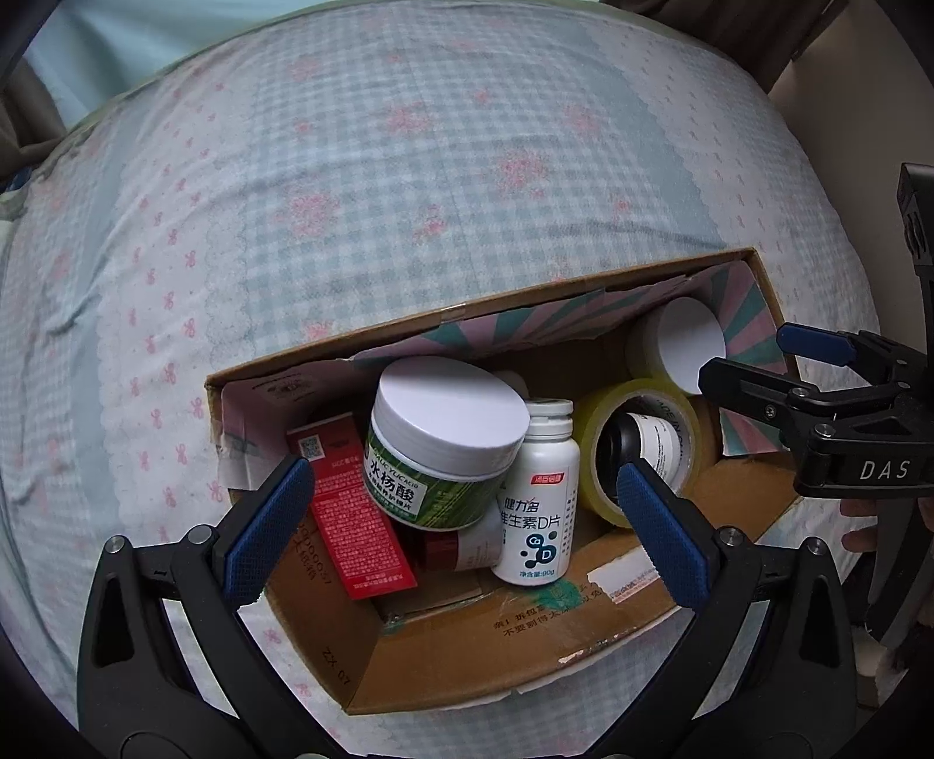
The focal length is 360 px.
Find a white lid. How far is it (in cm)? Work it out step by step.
Pixel: (445, 414)
Opposite edges: (377, 392), (521, 440)
Span in pixels = sqrt((521 - 377)**2 + (440 - 392)**2) = 152 px
True span ~ 6.1 cm
Distance = focal length * true span / span in pixels = 360 * 6.1 / 152 = 14.4 cm
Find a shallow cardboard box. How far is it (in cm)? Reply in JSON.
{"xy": [507, 636], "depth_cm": 14.4}
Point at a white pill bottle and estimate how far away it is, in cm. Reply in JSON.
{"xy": [536, 496], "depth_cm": 16.9}
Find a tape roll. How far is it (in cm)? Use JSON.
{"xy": [643, 396], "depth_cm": 20.7}
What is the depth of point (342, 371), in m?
0.15
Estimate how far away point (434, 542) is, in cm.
16.3
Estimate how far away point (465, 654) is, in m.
0.14
